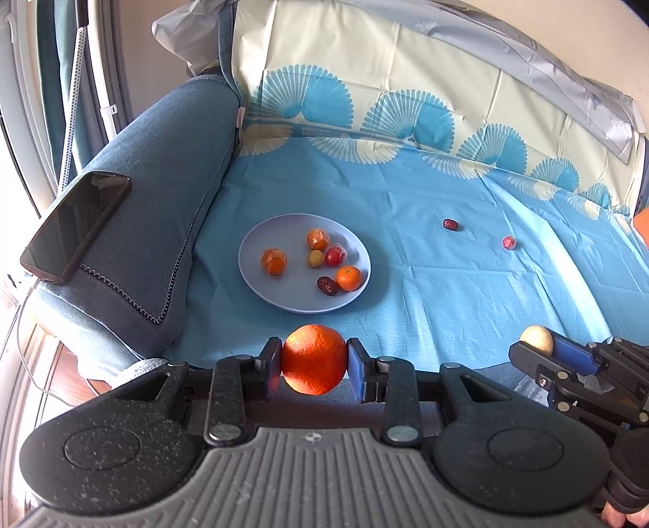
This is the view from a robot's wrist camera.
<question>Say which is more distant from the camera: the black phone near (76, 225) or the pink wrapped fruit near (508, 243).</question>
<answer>The pink wrapped fruit lies farther out.</answer>
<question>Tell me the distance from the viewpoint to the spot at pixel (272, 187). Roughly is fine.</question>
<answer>I'd say 24 inches.</answer>
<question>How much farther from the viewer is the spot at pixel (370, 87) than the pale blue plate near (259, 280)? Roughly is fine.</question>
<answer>9 inches more distance.</answer>
